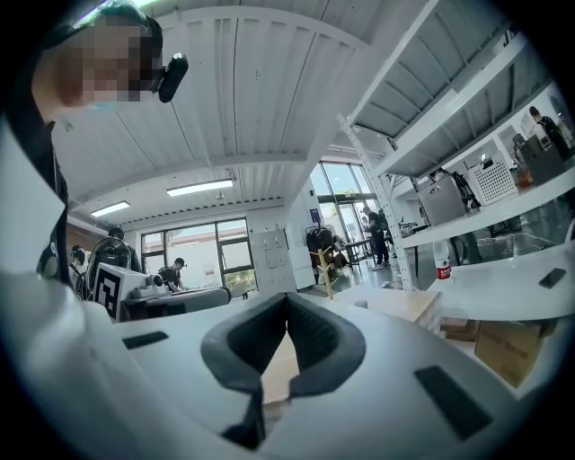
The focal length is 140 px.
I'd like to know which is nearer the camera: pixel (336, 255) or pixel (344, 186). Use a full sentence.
Comparing pixel (336, 255) with pixel (344, 186), the nearer to the camera is pixel (336, 255).
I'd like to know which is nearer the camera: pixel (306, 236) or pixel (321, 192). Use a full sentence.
Comparing pixel (306, 236) with pixel (321, 192), the nearer to the camera is pixel (306, 236).
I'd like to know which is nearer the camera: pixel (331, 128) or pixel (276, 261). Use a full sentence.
Comparing pixel (331, 128) with pixel (276, 261), the nearer to the camera is pixel (331, 128).
